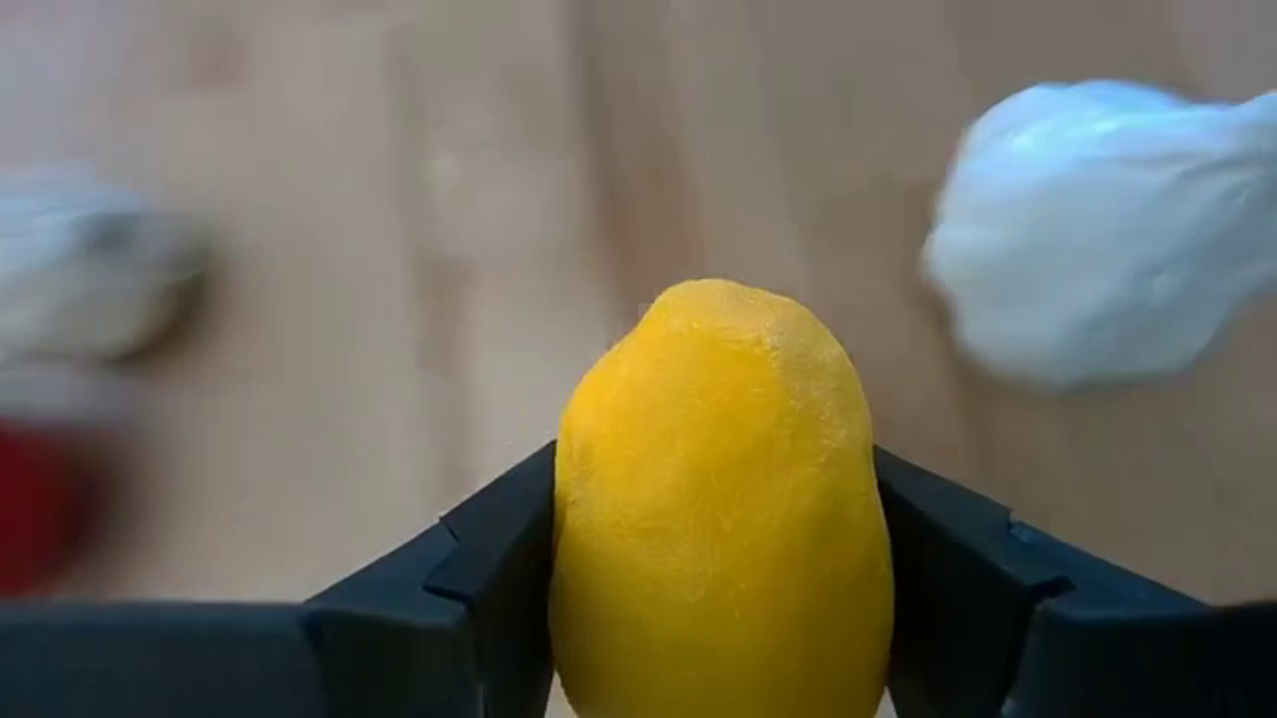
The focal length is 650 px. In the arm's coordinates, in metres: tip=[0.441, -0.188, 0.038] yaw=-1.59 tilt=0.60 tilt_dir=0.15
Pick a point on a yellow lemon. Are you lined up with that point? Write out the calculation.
Yellow lemon: at (721, 497)
Where the gripper would land if it went straight down: (703, 477)
Error right in the image ≈ 0.003 m
Error up in the image ≈ -0.005 m
Image right, in the arm's axes = (cos(yaw), sin(yaw)) = (cos(-1.59), sin(-1.59)) = (-0.019, -1.000)
Image up, in the arm's axes = (-sin(yaw), cos(yaw)) = (1.000, -0.019)
Move = error right * image right + error up * image up = 0.003 * (-0.019, -1.000) + (-0.005) * (1.000, -0.019) = (-0.005, -0.003) m
Target = tip + move = (0.441, -0.188) + (-0.005, -0.003) = (0.436, -0.191) m
Distance to move = sqrt((-0.005)^2 + (-0.003)^2) = 0.006 m
Lined up (within 0.02 m)? 0.006 < 0.02, so yes
